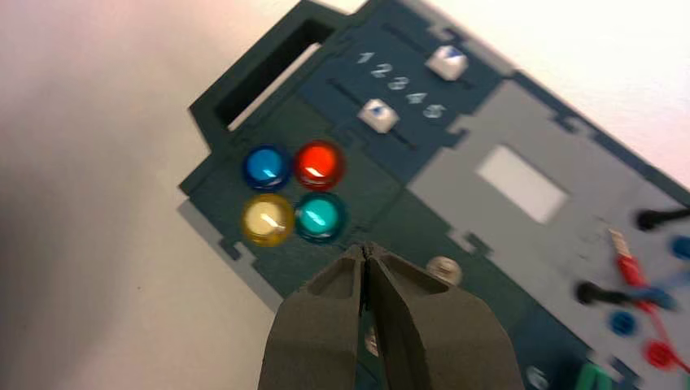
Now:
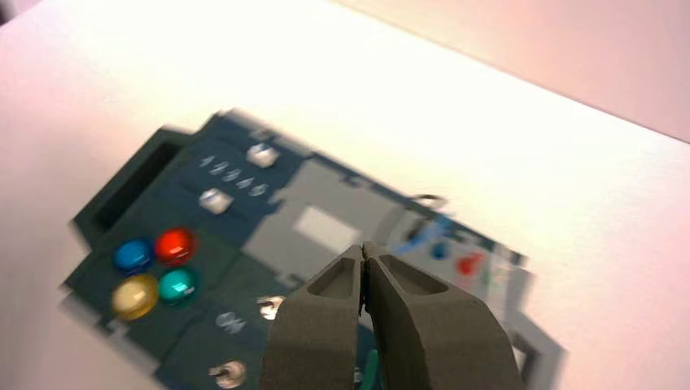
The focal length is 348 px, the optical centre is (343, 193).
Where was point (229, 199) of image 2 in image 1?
[393, 115]
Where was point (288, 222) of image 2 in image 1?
[470, 162]
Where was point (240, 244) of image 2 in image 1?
[406, 179]
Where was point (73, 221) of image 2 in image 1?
[190, 109]
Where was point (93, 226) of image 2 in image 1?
[215, 119]
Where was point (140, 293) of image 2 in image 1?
[273, 217]
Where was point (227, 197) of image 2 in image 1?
[391, 112]
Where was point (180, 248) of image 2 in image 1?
[325, 169]
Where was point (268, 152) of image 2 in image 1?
[459, 59]
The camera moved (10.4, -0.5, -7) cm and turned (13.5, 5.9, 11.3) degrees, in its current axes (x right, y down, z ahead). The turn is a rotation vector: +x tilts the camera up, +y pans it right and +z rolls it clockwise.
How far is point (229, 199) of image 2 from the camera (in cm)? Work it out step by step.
Same point in image 1: (393, 115)
Lens distortion: small
Corrected for the turn = (393, 115) rotated by (-13.5, -5.9, -11.3) degrees = (348, 194)
Shift in x = 348 - 229 = 119 px
Pixels from centre = 348 - 343 = 5 px
Depth = (focal length × move right - pixels from centre × move ahead) / shift = (348 × 10.4 - 5 × (-7)) / 119 = (3619.2 - (-35)) / 119 = 3654.2 / 119 = 30.7 cm
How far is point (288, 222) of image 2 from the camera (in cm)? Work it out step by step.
Same point in image 1: (470, 162)
Lens distortion: small
Corrected for the turn = (470, 162) rotated by (-13.5, -5.9, -11.3) degrees = (430, 223)
Shift in x = 430 - 288 = 142 px
Pixels from centre = 430 - 343 = 87 px
Depth = (focal length × move right - pixels from centre × move ahead) / shift = (348 × 10.4 - 87 × (-7)) / 142 = (3619.2 - (-609)) / 142 = 4228.2 / 142 = 29.8 cm
